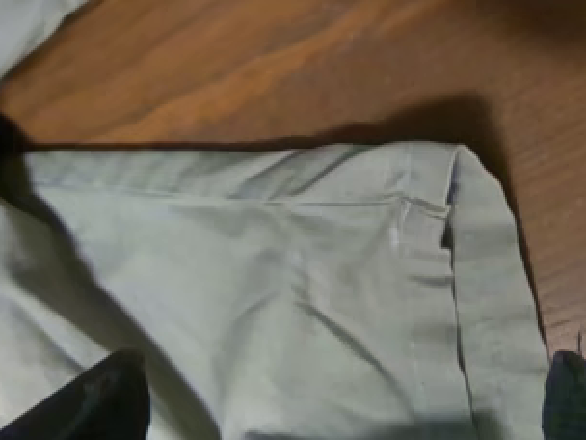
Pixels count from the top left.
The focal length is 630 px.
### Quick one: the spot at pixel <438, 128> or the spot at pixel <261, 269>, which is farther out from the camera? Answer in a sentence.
I'd go with the spot at pixel <261, 269>.

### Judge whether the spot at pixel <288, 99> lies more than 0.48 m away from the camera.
no

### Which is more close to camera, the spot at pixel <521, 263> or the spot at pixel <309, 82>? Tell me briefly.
Looks like the spot at pixel <521, 263>.

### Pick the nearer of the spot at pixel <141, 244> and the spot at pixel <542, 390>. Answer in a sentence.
The spot at pixel <542, 390> is closer to the camera.

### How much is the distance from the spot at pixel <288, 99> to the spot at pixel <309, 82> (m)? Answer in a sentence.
I get 0.012 m.

